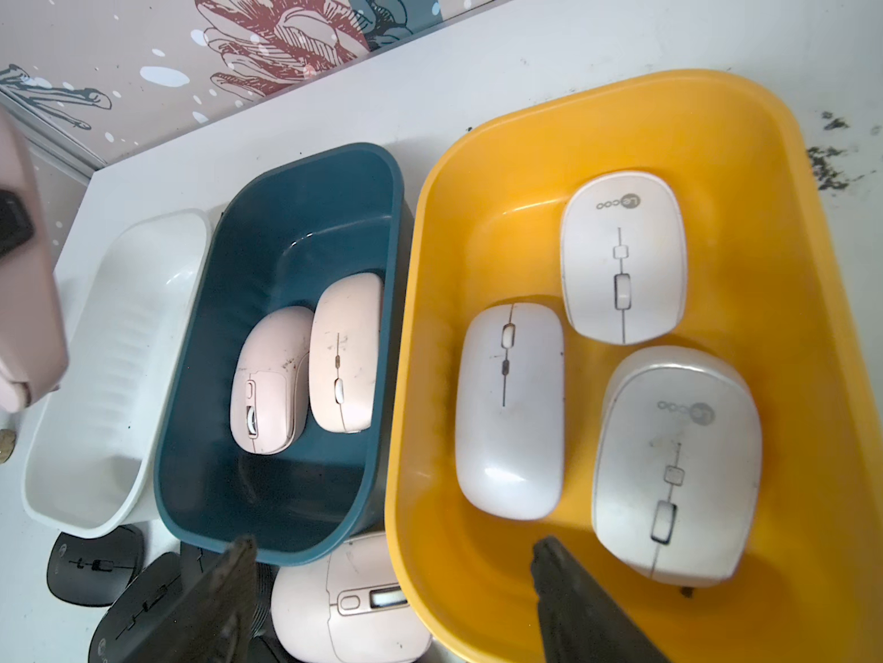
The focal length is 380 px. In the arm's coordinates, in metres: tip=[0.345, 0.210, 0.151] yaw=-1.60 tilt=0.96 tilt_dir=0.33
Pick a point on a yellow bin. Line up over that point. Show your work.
Yellow bin: at (827, 414)
Where the gripper would land: (507, 538)
Error right in the picture ≈ 0.122 m
Error up in the picture ≈ 0.040 m
Picture right, in the arm's axes = (cos(yaw), sin(yaw)) = (cos(-1.60), sin(-1.60)) = (-0.029, -1.000)
Picture up, in the arm's axes = (-sin(yaw), cos(yaw)) = (1.000, -0.029)
Move = error right × picture right + error up × picture up = 0.122 × (-0.029, -1.000) + 0.040 × (1.000, -0.029) = (0.036, -0.123) m
Target = tip + move = (0.345, 0.210) + (0.036, -0.123) = (0.381, 0.087) m
Distance to move = √(0.036² + (-0.123)²) = 0.128 m
Lined up to begin with (within 0.02 m)? 0.128 ≥ 0.02, so no
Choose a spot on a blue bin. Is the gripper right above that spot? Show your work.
Blue bin: at (266, 504)
Where the gripper would land: (507, 538)
Error right in the picture ≈ -0.168 m
Error up in the picture ≈ 0.015 m
Picture right, in the arm's axes = (cos(yaw), sin(yaw)) = (cos(-1.60), sin(-1.60)) = (-0.029, -1.000)
Picture up, in the arm's axes = (-sin(yaw), cos(yaw)) = (1.000, -0.029)
Move = error right × picture right + error up × picture up = -0.168 × (-0.029, -1.000) + 0.015 × (1.000, -0.029) = (0.020, 0.168) m
Target = tip + move = (0.345, 0.210) + (0.020, 0.168) = (0.365, 0.378) m
Distance to move = √(0.020² + 0.168²) = 0.169 m
Lined up (within 0.02 m)? 0.169 ≥ 0.02, so no
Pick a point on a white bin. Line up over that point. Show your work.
White bin: at (87, 414)
Where the gripper would land: (507, 538)
Error right in the picture ≈ -0.367 m
Error up in the picture ≈ 0.086 m
Picture right, in the arm's axes = (cos(yaw), sin(yaw)) = (cos(-1.60), sin(-1.60)) = (-0.029, -1.000)
Picture up, in the arm's axes = (-sin(yaw), cos(yaw)) = (1.000, -0.029)
Move = error right × picture right + error up × picture up = -0.367 × (-0.029, -1.000) + 0.086 × (1.000, -0.029) = (0.097, 0.365) m
Target = tip + move = (0.345, 0.210) + (0.097, 0.365) = (0.442, 0.575) m
Distance to move = √(0.097² + 0.365²) = 0.378 m
Lined up to begin with (within 0.02 m)? 0.378 ≥ 0.02, so no
